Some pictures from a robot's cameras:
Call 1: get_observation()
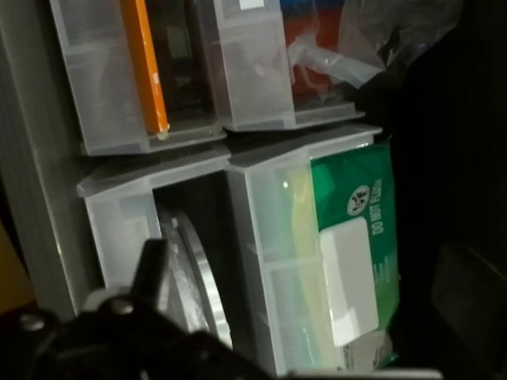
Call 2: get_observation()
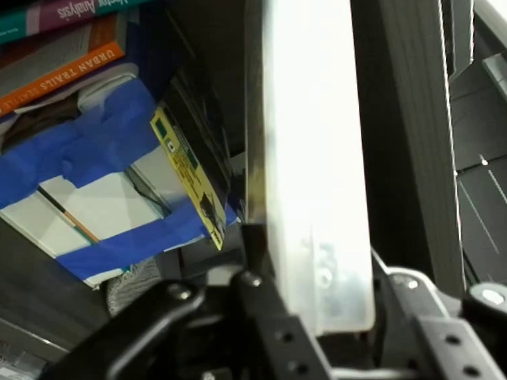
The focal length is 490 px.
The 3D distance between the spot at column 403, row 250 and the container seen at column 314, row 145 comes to 14 in.
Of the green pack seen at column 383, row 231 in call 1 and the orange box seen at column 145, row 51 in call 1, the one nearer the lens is the orange box.
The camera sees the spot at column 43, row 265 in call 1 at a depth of 12 in.
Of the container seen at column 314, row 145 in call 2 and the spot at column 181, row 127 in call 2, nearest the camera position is the container seen at column 314, row 145 in call 2.
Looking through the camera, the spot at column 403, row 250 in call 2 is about 18 in away.
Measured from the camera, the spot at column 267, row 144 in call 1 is 16 in away.
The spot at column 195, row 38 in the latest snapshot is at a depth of 25 in.
